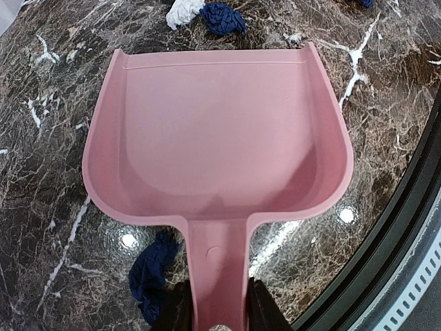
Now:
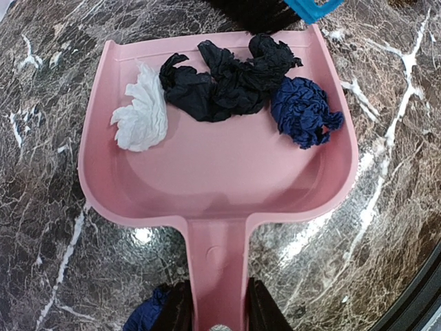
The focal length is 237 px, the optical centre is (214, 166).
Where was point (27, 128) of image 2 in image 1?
[46, 111]
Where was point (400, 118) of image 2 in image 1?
[346, 97]
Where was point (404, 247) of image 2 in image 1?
[360, 198]
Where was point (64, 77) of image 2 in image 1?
[81, 70]
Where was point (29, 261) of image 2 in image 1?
[42, 226]
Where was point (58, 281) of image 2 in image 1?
[69, 240]
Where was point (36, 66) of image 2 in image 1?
[54, 61]
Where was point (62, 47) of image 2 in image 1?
[77, 46]
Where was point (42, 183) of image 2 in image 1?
[60, 154]
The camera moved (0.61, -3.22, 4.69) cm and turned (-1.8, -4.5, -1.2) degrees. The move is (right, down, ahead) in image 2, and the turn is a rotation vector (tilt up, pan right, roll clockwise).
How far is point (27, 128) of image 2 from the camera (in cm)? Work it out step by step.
Match in image 1: (46, 111)
Lens distortion: too large to triangulate
Depth ≈ 15.3 cm
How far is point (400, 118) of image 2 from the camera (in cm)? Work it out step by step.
Match in image 1: (346, 97)
Lens distortion: too large to triangulate
Depth ≈ 12.8 cm
